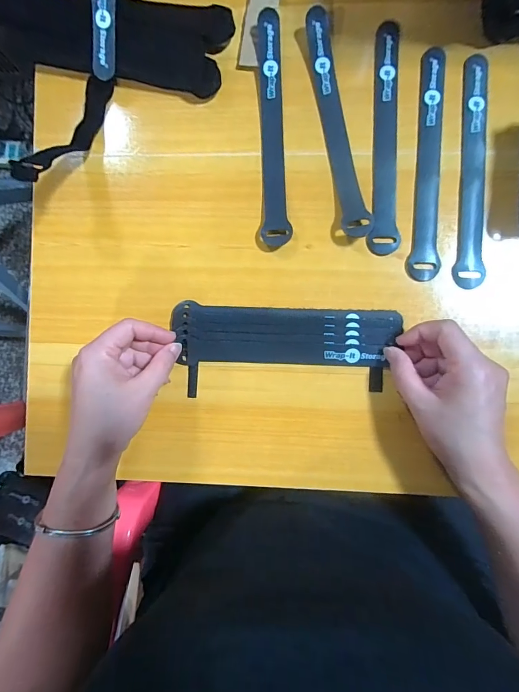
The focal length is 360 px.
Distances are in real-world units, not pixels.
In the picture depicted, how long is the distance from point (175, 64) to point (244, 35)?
7.2cm

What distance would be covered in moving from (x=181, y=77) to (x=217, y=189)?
11.2 centimetres

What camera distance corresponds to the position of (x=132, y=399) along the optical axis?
26.9cm

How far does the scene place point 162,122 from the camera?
343 millimetres

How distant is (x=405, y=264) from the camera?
31.8 cm

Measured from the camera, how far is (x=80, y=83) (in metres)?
0.359

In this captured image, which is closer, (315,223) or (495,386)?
(495,386)

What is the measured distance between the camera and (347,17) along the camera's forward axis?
1.135ft

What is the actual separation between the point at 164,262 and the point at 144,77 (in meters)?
0.179

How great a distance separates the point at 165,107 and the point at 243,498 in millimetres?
385

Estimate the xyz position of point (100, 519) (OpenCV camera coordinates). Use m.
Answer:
(-0.120, 0.131, 0.271)

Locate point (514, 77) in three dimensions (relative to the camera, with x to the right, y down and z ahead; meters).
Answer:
(0.233, -0.246, 0.328)

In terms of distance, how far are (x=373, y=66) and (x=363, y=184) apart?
0.118 m

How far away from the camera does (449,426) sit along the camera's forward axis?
25.7cm

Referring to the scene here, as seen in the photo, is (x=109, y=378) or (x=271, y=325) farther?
(x=271, y=325)

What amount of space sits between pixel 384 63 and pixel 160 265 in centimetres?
27.9

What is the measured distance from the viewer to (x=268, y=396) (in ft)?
1.054

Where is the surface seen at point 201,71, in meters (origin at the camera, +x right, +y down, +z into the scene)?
(-0.055, -0.258, 0.337)

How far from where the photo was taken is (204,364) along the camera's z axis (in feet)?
1.065

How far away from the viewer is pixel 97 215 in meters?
0.340

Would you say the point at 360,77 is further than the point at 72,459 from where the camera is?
Yes
